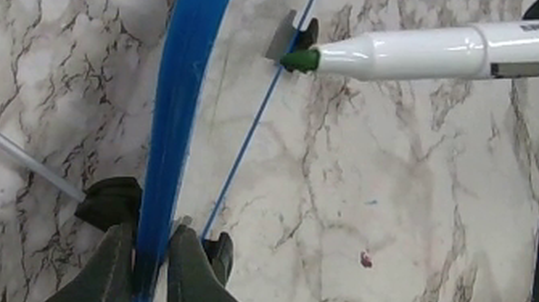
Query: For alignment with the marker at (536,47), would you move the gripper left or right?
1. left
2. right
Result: 2
